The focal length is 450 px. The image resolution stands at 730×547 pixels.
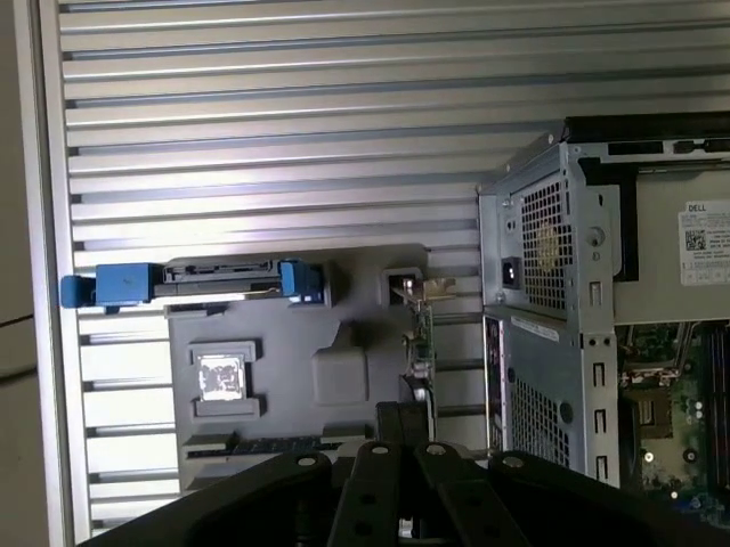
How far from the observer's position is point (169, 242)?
0.38 metres

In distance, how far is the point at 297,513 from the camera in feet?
0.33

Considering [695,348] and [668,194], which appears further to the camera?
[695,348]

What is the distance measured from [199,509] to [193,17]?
407mm

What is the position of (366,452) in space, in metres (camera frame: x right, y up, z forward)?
(0.000, -0.043, 0.112)

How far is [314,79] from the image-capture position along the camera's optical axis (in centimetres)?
37.6

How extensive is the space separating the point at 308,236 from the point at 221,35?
184 mm

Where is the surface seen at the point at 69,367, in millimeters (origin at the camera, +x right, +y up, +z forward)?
(-252, -76, 379)

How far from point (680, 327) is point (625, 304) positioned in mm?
170

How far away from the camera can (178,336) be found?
372mm

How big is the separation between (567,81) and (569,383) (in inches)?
10.79

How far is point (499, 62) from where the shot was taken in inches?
14.77

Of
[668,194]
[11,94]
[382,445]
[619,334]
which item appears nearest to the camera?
[382,445]

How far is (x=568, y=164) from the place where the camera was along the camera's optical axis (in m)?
0.21

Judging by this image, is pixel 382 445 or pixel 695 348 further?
pixel 695 348

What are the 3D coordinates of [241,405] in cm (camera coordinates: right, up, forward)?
(-10.1, -10.3, 36.5)

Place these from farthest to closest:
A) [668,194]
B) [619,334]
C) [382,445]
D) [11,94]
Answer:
[11,94], [619,334], [668,194], [382,445]

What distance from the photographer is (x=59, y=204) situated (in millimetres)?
377

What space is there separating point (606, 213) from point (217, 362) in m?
0.29

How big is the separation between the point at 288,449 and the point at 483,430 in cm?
16.4

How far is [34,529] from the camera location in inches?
46.85

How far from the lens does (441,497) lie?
8.9 centimetres

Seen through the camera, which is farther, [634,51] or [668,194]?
[634,51]
